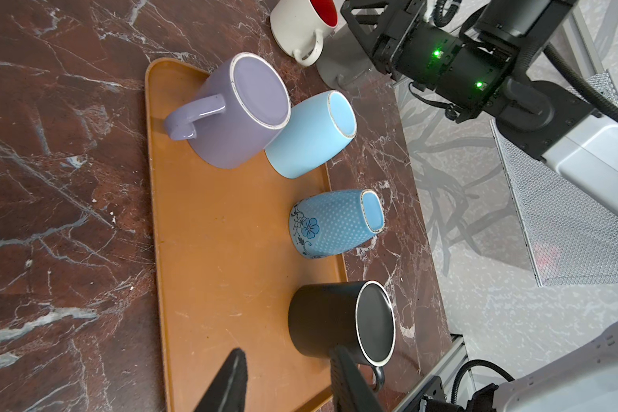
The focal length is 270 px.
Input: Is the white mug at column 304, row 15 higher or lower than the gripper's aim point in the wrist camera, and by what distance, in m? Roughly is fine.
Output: 0.15 up
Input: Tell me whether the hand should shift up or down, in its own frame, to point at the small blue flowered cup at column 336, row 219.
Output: down
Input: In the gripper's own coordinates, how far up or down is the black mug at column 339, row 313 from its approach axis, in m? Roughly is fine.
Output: 0.13 down
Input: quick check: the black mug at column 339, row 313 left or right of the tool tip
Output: right
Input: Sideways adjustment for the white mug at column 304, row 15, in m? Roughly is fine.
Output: 0.03 right
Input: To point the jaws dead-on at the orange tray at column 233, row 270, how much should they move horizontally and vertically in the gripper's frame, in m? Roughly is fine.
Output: 0.06 left, then 0.10 down
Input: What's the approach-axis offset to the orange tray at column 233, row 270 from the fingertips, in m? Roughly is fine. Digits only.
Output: 0.17
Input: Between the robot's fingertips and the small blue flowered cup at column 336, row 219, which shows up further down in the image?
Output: the robot's fingertips
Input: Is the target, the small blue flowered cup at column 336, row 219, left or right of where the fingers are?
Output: right
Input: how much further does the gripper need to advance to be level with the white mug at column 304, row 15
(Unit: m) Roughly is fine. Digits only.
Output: 0.41
